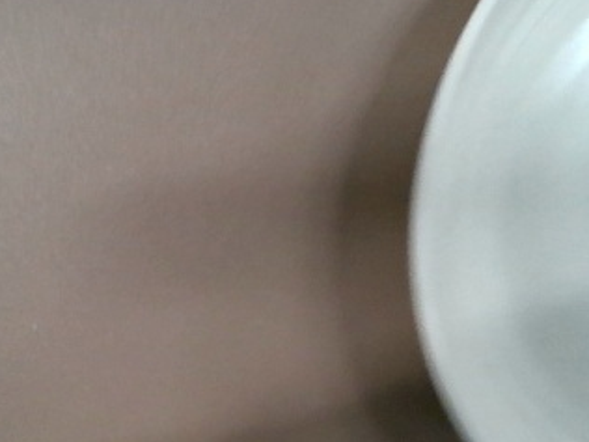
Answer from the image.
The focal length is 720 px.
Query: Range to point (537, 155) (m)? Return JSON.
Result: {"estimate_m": 0.199}
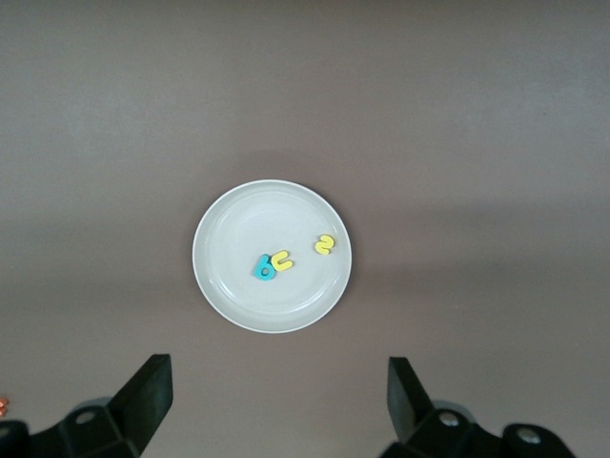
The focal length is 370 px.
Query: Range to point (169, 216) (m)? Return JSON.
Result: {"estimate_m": 0.475}
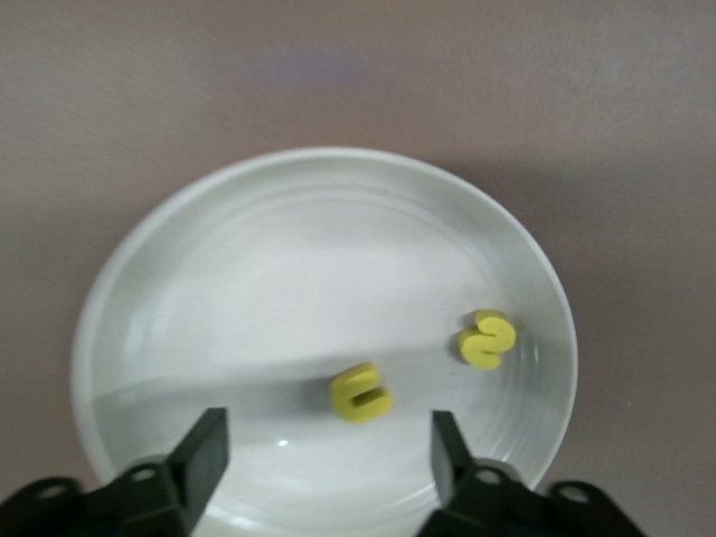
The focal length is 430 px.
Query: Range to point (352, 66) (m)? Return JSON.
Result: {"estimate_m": 0.166}
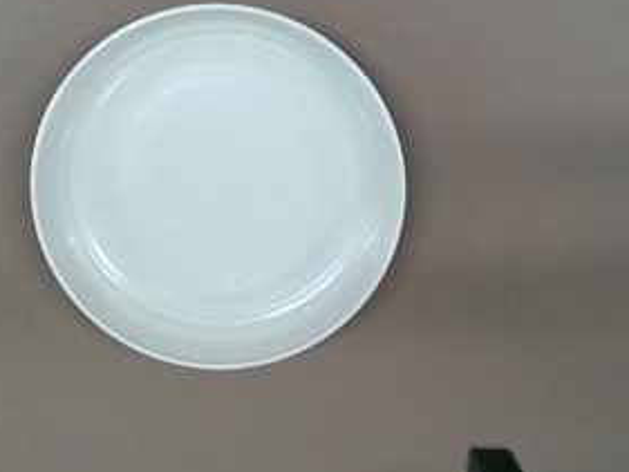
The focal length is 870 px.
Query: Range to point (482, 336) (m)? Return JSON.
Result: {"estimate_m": 0.509}
